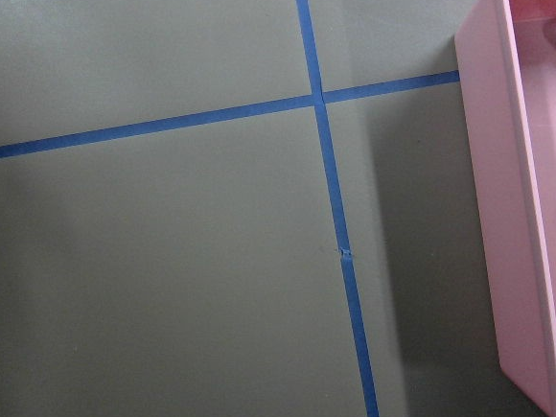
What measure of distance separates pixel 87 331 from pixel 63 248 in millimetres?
73

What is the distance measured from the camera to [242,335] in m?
0.38

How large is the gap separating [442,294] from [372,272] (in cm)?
6.3

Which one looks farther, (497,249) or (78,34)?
(78,34)

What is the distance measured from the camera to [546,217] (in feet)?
1.23

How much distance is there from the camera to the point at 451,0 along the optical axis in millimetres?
384

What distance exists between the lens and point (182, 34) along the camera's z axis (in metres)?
0.39

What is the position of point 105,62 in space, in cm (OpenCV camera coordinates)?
(-14.7, -12.5, 38.8)

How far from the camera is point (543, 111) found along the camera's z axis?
37.7cm

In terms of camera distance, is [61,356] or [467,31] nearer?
[467,31]

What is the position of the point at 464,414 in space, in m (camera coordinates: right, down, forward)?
(0.160, 0.177, 0.374)

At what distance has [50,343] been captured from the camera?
0.38 meters

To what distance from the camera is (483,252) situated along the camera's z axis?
1.239ft

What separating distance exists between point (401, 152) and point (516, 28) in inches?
5.72

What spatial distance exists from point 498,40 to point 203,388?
34.9 centimetres

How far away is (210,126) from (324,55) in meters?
0.12

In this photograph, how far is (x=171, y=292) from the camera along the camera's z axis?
1.255 feet

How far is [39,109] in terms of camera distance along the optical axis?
38.8cm

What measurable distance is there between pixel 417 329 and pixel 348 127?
18.3 centimetres

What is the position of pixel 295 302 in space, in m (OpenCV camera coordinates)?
(0.015, 0.081, 0.380)

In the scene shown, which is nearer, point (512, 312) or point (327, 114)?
point (512, 312)
